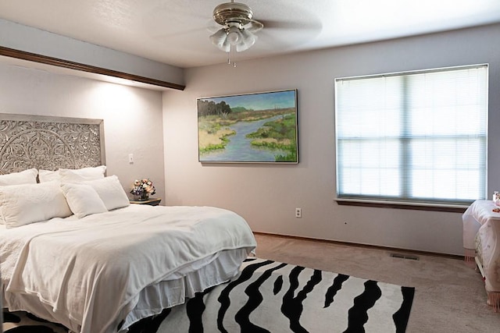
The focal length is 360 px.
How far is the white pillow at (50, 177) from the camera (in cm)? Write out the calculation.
Edges: (38, 176), (59, 176)
True size ≈ 23.1 cm
Size in pixels = 59 - 38 = 21 px
Depth = focal length · true size / size in pixels = 360 · 23.1 / 21 = 396.0 cm
